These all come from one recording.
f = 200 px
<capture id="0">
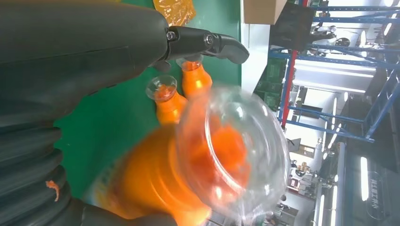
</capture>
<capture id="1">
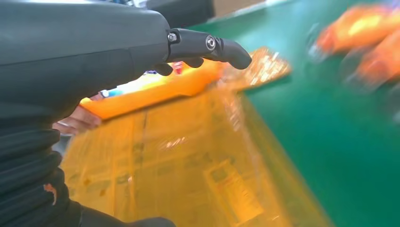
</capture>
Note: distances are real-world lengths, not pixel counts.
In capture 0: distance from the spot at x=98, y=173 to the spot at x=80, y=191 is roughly 3.6cm
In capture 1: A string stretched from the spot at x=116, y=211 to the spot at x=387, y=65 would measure 39.5cm.
